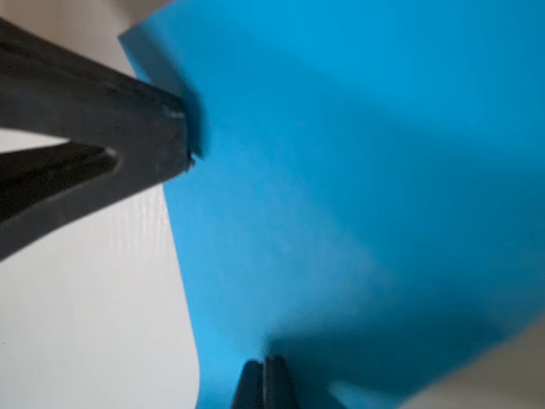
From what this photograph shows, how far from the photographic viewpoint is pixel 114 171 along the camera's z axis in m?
0.084

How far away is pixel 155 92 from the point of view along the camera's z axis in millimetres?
83

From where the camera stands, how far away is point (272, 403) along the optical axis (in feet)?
0.265

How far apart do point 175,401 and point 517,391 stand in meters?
0.102

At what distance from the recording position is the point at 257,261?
0.094 metres

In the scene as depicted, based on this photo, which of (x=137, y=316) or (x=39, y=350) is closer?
(x=137, y=316)

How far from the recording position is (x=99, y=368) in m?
0.154

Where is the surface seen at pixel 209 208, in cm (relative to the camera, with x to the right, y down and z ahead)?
(-1.6, 0.0, 9.7)

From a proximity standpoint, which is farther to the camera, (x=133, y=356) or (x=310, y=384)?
(x=133, y=356)

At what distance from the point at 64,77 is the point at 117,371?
0.114 metres

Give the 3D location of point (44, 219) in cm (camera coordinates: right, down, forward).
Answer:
(-5.3, 0.3, 8.5)

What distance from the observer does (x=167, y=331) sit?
122 mm

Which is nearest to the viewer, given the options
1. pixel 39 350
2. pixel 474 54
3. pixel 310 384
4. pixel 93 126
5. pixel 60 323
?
pixel 474 54

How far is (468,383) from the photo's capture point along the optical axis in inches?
2.86

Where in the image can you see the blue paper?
(440, 101)

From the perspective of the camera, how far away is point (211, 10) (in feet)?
0.243

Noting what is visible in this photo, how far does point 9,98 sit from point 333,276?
7.1 cm
